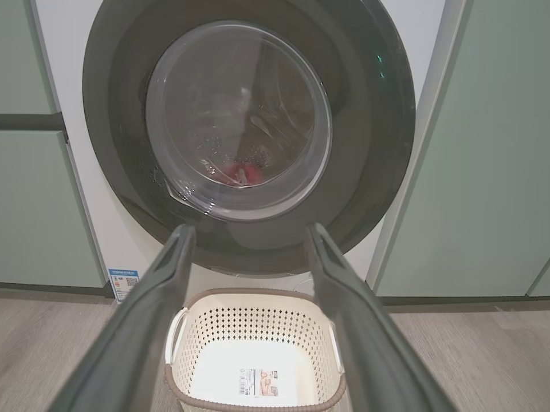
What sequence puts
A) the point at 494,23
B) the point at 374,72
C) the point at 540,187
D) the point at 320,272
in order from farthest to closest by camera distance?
the point at 540,187 → the point at 494,23 → the point at 374,72 → the point at 320,272

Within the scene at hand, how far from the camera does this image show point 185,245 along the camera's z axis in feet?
0.318

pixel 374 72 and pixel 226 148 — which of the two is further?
pixel 226 148

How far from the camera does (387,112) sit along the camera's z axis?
0.336 meters

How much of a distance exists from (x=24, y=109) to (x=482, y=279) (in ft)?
3.370

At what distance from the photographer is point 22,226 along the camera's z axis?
560mm

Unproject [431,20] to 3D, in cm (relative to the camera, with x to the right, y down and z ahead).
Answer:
(22.8, -27.1, 40.3)

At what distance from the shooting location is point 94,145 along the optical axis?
44.6 cm

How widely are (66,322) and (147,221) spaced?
439 mm

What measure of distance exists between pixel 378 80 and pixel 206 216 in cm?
37.5

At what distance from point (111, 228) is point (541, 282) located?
1.047 m

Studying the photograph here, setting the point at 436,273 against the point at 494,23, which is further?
the point at 436,273

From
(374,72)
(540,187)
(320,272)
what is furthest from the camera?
(540,187)

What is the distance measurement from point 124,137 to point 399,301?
762 mm

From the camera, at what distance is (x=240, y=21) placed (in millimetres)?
378

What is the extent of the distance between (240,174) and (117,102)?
24.3 cm

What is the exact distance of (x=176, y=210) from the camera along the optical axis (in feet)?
1.740

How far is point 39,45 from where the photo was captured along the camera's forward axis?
15.23 inches

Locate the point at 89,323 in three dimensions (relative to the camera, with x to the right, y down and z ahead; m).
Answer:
(-0.477, 0.304, 0.693)

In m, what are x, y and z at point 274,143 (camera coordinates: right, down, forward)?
(-0.002, -0.115, 0.513)

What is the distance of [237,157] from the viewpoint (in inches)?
20.93

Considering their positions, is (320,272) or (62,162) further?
(62,162)

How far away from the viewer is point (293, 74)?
0.433m
